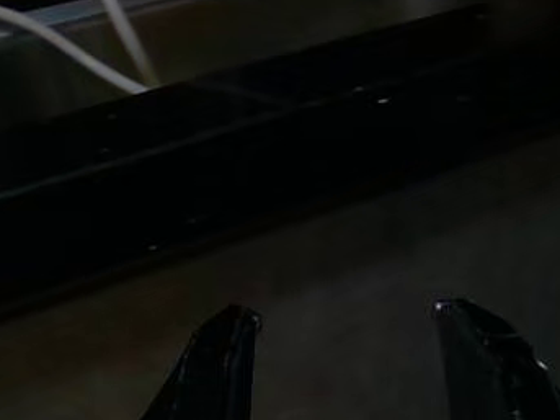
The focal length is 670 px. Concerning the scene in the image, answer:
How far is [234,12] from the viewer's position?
2.224ft

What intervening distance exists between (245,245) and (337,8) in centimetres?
48.5

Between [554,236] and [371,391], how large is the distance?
5.52 inches

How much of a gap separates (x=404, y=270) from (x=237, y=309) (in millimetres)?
255

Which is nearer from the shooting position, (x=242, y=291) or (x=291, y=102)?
(x=291, y=102)

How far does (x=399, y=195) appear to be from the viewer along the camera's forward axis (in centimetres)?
32.0

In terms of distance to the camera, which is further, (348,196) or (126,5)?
(126,5)

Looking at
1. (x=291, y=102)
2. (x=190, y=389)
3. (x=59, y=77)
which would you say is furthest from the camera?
(x=59, y=77)

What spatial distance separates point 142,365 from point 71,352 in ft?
0.112

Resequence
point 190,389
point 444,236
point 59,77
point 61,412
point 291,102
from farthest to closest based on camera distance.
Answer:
point 59,77 → point 444,236 → point 61,412 → point 291,102 → point 190,389

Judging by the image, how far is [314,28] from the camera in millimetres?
716

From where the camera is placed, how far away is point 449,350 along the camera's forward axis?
100mm

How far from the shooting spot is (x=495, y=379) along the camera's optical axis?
81 millimetres

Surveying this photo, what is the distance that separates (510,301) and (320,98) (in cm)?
20.5

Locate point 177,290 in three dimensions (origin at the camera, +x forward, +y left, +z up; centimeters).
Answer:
(29.3, 4.5, -3.6)

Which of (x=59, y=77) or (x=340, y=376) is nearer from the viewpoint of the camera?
(x=340, y=376)

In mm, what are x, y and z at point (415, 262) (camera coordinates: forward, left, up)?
(345, -71, -27)

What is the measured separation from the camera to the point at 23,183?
0.231 metres

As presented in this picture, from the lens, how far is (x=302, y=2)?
701 mm

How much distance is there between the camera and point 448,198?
1.098ft

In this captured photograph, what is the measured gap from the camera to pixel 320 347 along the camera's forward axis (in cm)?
34.5

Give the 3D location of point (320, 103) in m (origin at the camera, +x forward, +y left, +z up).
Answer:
(0.259, -0.016, 0.041)

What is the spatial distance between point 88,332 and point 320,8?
517 mm
